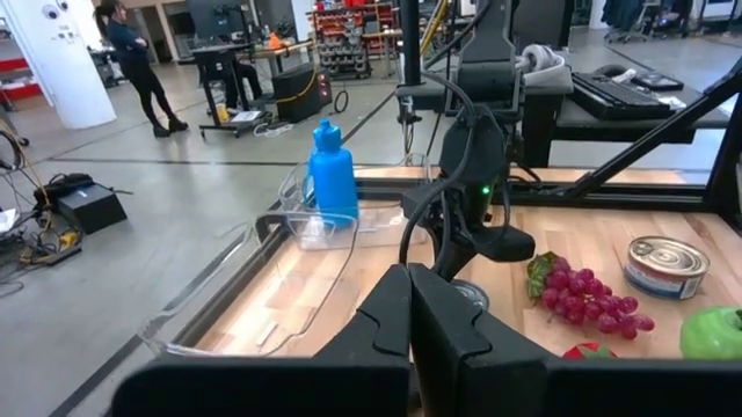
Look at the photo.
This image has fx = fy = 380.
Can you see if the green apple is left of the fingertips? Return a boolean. False
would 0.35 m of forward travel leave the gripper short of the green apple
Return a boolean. False
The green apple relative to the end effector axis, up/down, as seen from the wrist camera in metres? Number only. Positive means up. -0.169
